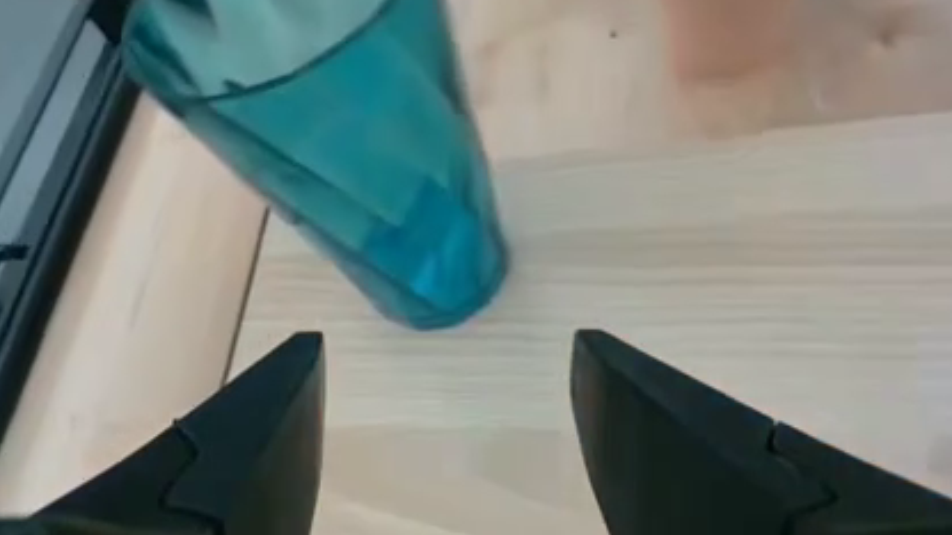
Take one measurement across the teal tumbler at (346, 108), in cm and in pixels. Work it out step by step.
Real size ≈ 7.4 cm
Endpoints: (209, 143), (460, 80)
Size in pixels = √((460 − 209)² + (143 − 80)²) = 259 px
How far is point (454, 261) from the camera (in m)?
0.270
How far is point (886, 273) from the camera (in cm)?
25.3
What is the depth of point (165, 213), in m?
0.466
